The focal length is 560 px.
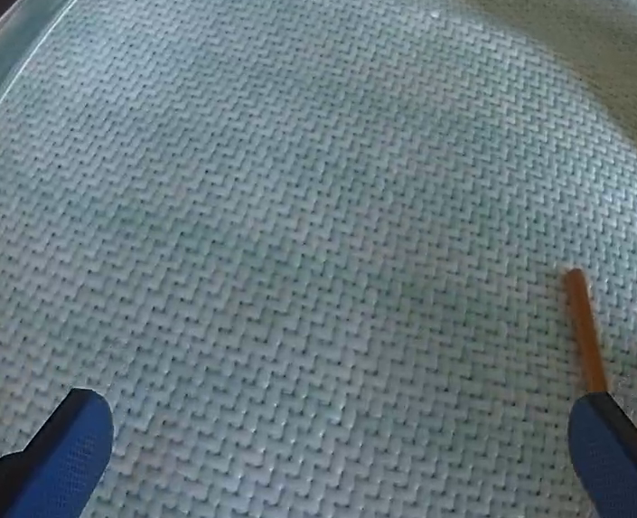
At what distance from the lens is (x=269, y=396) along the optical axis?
0.165 meters

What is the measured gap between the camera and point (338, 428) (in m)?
0.162

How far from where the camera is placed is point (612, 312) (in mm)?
191

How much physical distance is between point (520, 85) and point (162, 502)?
23.5 centimetres

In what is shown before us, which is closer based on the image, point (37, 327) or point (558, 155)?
point (37, 327)

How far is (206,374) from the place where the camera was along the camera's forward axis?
166 mm

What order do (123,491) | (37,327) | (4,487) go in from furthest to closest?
1. (37,327)
2. (123,491)
3. (4,487)

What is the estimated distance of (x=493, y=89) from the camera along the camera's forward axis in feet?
0.811

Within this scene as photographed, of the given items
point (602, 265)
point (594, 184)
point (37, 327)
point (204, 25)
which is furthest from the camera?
point (204, 25)

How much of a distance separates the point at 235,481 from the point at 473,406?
0.077m

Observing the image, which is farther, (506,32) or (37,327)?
(506,32)

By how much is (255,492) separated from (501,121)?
0.186 metres

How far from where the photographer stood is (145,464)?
0.492ft

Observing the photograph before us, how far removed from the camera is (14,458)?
0.084 metres

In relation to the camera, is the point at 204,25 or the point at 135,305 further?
the point at 204,25

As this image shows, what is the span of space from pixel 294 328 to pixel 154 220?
2.50 inches

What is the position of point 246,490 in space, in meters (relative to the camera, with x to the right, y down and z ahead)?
(-0.021, 0.066, 0.150)

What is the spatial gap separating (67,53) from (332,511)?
0.223 m

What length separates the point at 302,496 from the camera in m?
0.150

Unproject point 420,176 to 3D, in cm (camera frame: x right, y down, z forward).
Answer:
(4.0, -3.2, 21.5)

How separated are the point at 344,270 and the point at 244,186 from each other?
1.93 inches

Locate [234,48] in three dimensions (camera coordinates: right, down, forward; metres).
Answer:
(-0.039, -0.097, 0.244)

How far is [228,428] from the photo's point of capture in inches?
6.24
